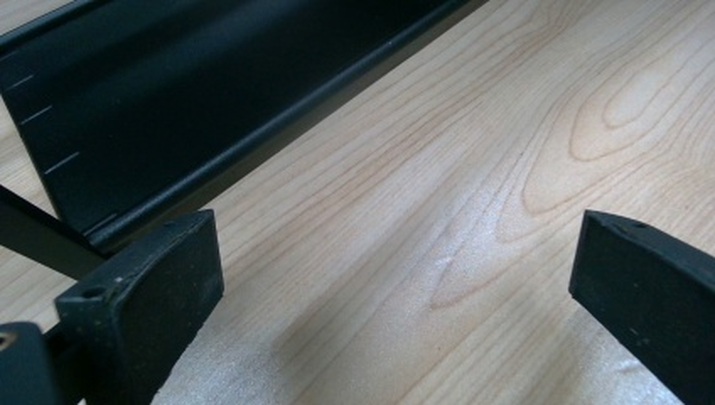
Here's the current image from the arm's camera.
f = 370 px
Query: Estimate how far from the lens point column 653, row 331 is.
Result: It's about 2.7 in away.
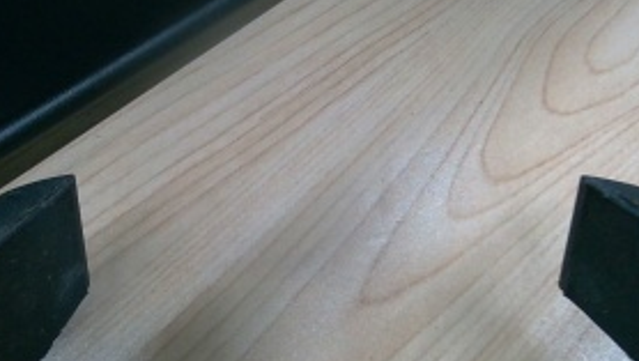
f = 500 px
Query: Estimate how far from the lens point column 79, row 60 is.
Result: It's about 9.7 in away.
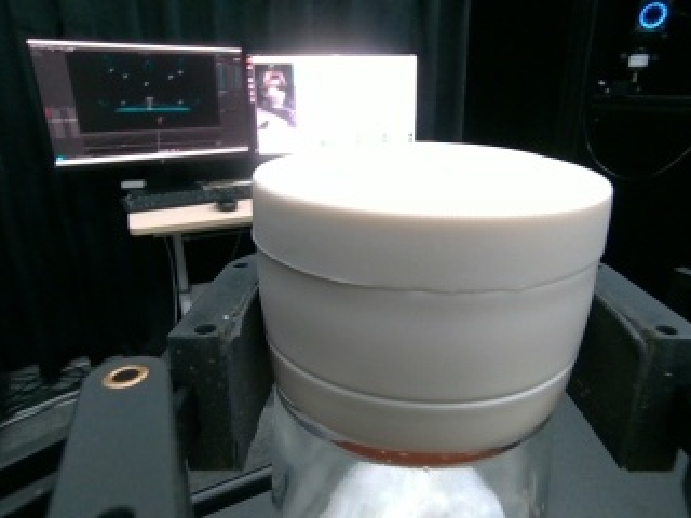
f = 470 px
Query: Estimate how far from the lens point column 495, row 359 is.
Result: It's about 2.5 in away.
